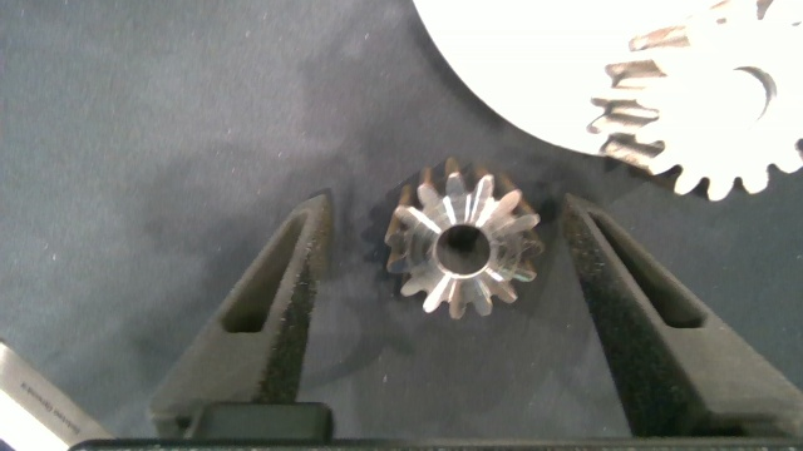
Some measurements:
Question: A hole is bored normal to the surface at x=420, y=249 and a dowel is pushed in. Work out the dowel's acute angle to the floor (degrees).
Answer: Around 84 deg.

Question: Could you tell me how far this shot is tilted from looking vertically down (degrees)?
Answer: Around 19 deg.

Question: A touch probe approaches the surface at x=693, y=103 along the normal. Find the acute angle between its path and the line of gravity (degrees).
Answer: Around 5 deg.

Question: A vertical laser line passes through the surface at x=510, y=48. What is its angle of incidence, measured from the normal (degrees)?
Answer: Around 4 deg.

